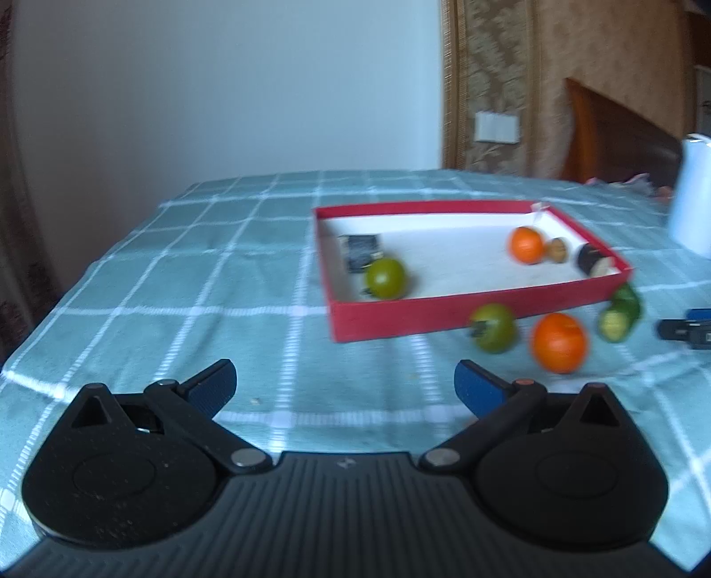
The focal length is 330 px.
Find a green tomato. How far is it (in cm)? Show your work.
Pixel: (386, 278)
Endpoints: (365, 278), (407, 278)
Apparent size = 407 − 365 = 42 px
Real size ≈ 3.3 cm
Distance = focal length × real size ÷ apparent size = 330 × 3.3 ÷ 42 = 25.9 cm
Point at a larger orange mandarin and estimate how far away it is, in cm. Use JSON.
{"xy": [559, 340], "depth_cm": 18.3}
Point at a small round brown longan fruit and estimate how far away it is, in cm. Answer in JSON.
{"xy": [556, 249], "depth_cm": 31.4}
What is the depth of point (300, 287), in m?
0.297
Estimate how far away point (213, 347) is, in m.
0.227
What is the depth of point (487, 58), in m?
0.760
